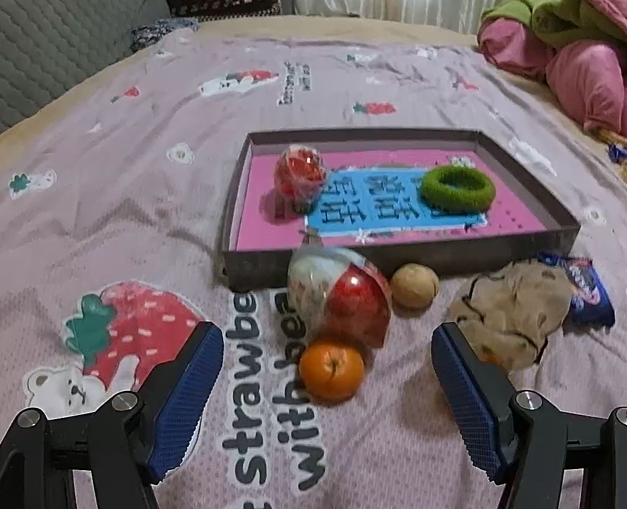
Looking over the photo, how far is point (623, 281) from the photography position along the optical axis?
250 millimetres

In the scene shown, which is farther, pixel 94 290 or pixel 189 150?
pixel 189 150

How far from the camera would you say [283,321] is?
0.241 metres

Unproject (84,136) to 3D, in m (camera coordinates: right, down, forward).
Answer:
(-0.359, -0.176, 0.463)

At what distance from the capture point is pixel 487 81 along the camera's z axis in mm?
701

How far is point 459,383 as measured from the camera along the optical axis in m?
0.091

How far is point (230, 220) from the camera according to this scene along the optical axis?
28.8cm

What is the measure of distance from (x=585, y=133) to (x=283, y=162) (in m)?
0.653

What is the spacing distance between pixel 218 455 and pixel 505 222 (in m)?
0.307

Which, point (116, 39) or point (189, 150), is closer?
point (189, 150)

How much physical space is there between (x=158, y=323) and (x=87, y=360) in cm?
6.3

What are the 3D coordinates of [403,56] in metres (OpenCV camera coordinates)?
(0.223, -0.499, 0.798)

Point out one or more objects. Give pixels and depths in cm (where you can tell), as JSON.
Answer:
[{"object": "green fuzzy ring", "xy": [456, 187]}, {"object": "walnut", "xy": [414, 285], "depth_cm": 23.7}, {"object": "orange", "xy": [331, 371], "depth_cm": 19.7}, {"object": "crumpled beige cloth", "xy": [512, 310], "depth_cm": 17.0}, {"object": "bed", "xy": [12, 240]}, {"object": "shallow tray", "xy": [396, 258], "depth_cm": 25.5}]

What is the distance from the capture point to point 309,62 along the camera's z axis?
2.378ft

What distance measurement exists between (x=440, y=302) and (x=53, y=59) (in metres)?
1.022

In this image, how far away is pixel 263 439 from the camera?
0.180 metres

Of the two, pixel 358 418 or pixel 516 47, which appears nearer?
pixel 358 418

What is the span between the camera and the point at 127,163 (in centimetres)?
39.4
